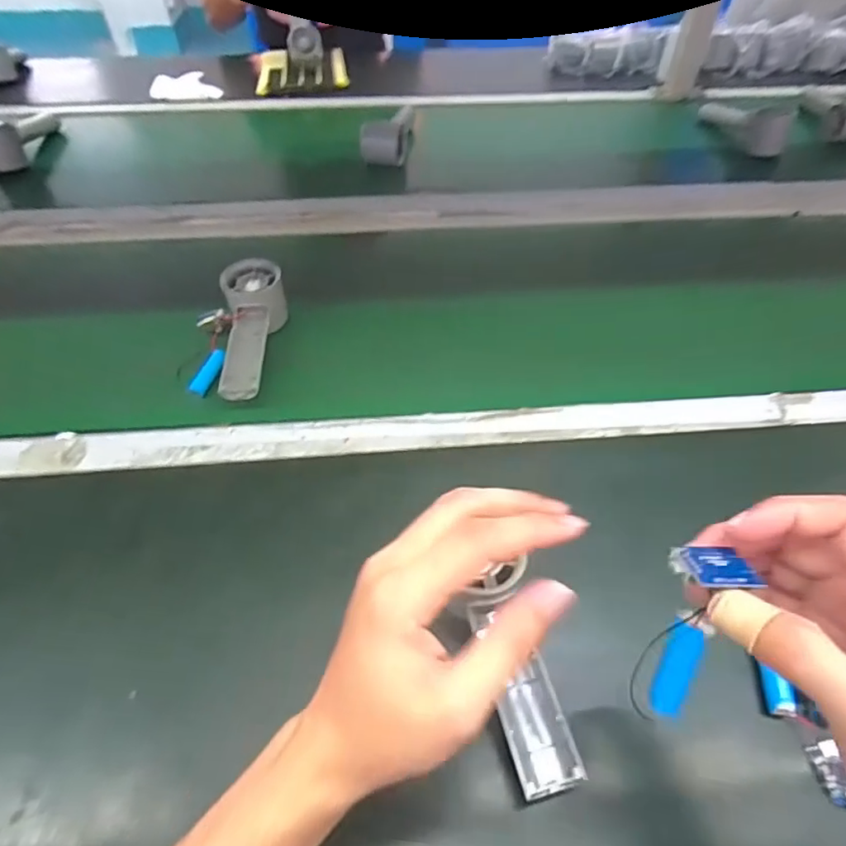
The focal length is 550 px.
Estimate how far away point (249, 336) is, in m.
0.496
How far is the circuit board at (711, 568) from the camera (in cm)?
21.8
